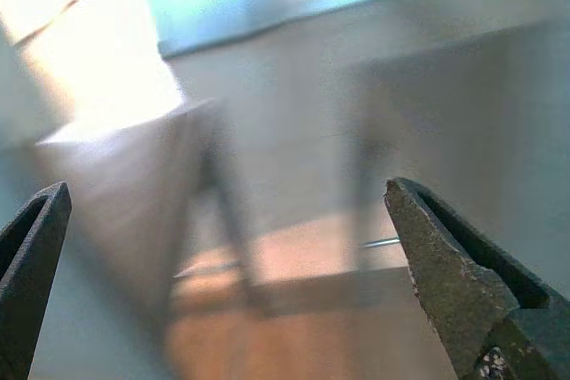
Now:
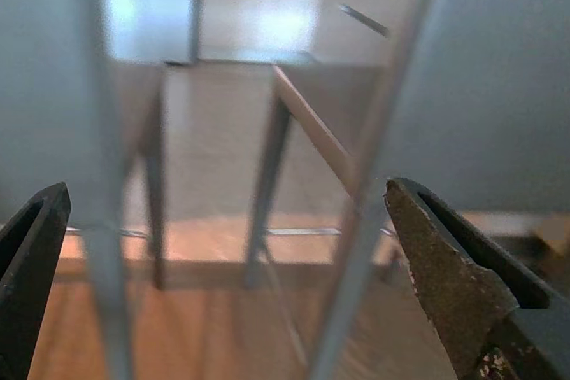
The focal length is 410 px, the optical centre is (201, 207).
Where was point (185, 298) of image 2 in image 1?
[289, 325]
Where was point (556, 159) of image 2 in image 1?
out of view
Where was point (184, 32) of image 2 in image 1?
out of view
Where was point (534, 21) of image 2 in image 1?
out of view
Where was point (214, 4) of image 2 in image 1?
out of view
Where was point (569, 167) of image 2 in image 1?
out of view
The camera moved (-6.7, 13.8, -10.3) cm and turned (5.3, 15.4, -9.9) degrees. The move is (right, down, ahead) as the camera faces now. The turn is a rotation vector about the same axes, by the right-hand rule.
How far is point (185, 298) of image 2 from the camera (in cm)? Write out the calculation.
Match in image 1: (289, 325)
Lens distortion: small
Corrected for the turn = (289, 325) rotated by (-5.3, -15.4, 9.9) degrees = (154, 369)
Shift in y = 369 − 298 = 71 px
Pixels from centre = 369 − 207 = 162 px
Depth = (focal length × move down − pixels from centre × move ahead) / shift = (410 × 13.8 − 162 × (-10.3)) / 71 = (5658 − (-1668.6)) / 71 = 7326.6 / 71 = 103.2 cm
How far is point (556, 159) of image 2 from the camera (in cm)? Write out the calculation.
Match in image 1: out of view, so can't triangulate
Estimated depth ≈ 41.9 cm
